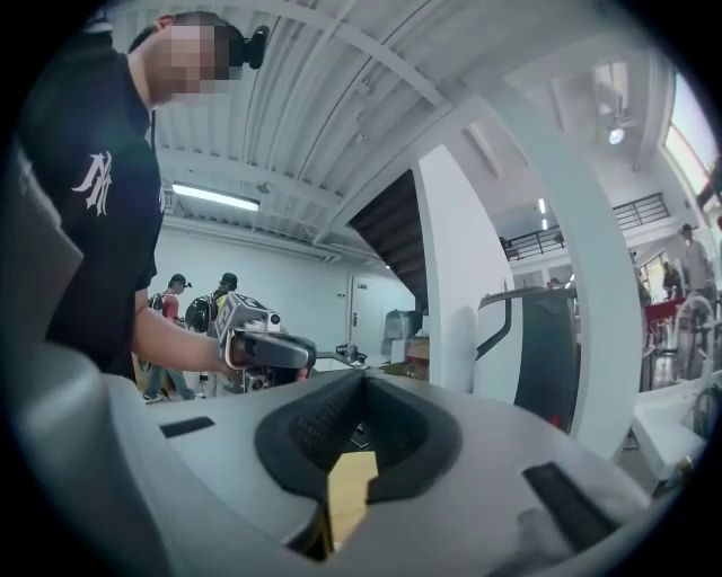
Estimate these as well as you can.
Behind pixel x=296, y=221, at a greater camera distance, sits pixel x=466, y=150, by 0.57 m.
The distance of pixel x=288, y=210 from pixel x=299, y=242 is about 0.86 m.
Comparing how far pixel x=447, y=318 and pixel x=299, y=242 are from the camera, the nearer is pixel x=447, y=318.
